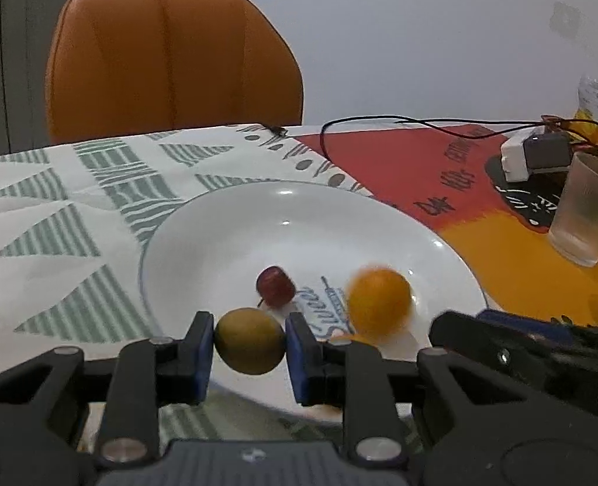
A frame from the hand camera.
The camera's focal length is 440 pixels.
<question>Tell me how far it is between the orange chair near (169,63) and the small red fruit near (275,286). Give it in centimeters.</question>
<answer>They're about 58.5 cm apart.</answer>
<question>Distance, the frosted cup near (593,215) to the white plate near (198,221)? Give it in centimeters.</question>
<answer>About 38.1 cm apart.</answer>
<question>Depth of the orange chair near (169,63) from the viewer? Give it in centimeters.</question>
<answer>Approximately 68.6 cm.</answer>
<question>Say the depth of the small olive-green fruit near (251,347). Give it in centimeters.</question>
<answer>About 13.0 cm from the camera.</answer>
